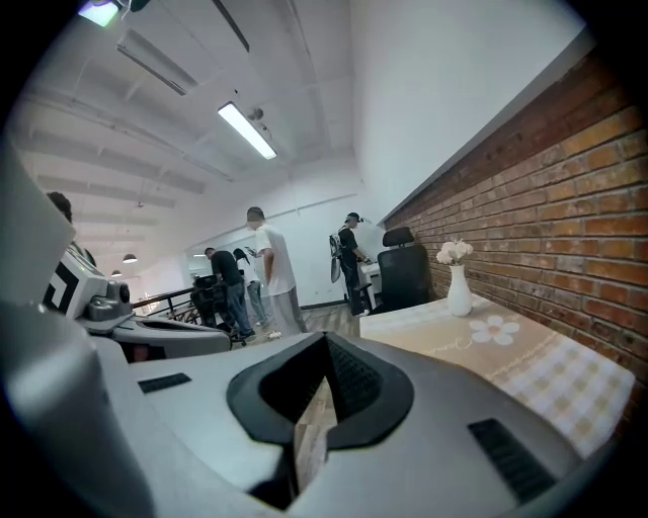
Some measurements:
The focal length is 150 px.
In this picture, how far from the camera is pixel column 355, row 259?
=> Close to 247.3 cm.
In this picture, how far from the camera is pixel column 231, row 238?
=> Close to 344.5 cm.
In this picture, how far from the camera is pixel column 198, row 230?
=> Close to 357.2 cm.
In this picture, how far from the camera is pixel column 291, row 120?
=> Close to 189.7 cm.
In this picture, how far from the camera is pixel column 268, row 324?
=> Close to 273.9 cm.
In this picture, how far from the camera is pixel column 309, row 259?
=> Close to 308.2 cm.
